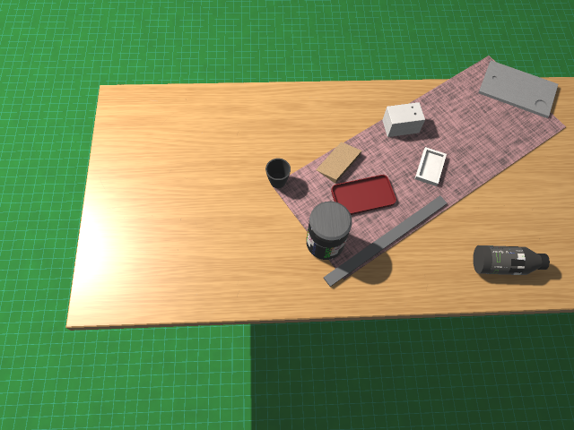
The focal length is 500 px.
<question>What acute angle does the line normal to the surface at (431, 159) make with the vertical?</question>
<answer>About 0°</answer>
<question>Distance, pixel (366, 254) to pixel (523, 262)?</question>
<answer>About 11 inches</answer>
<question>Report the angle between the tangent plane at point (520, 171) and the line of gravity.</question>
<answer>About 90°</answer>
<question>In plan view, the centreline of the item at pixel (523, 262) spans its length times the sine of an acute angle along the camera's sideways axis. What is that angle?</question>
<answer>About 89°</answer>
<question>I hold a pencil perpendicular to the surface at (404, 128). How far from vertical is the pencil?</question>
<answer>About 90°</answer>
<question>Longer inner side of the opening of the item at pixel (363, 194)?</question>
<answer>About 5 inches</answer>
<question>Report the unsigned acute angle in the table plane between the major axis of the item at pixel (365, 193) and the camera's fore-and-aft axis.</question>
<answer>About 73°</answer>
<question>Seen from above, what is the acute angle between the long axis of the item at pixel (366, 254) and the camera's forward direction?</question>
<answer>About 51°</answer>
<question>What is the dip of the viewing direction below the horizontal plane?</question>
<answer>About 66°</answer>
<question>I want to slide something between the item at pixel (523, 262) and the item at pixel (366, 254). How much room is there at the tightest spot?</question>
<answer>About 4 inches</answer>
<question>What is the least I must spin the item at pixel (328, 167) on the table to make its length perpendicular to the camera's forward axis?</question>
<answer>About 51°</answer>
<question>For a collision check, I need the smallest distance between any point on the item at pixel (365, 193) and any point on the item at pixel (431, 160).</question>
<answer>About 2 inches</answer>
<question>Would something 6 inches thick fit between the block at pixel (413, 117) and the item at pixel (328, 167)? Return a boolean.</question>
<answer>False</answer>
